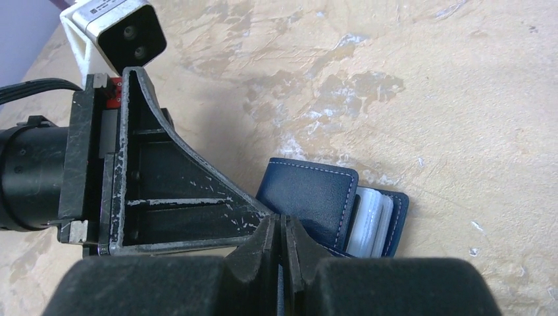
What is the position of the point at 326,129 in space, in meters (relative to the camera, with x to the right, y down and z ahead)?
(0.032, -0.024, 0.219)

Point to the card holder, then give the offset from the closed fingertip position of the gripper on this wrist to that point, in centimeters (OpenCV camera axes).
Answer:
(316, 193), offset (2.1, -1.8, 1.3)

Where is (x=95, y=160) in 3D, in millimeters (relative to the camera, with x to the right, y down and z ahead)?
(-92, 0, 139)

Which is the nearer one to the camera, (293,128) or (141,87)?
(141,87)

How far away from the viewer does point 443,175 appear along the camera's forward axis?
0.564ft

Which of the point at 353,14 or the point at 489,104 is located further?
the point at 353,14

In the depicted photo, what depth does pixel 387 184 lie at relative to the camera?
0.183 m

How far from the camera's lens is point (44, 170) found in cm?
13.9

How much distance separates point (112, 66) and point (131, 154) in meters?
0.079

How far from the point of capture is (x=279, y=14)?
296mm

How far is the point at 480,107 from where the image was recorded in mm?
178

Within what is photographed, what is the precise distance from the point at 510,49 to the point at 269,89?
179 millimetres

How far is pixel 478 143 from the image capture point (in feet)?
0.560

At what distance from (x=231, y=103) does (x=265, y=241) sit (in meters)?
0.192

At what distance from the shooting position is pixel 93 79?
0.504ft

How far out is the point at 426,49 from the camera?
21.0 centimetres

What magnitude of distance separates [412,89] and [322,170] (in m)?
0.097

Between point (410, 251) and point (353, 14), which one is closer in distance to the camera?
point (410, 251)
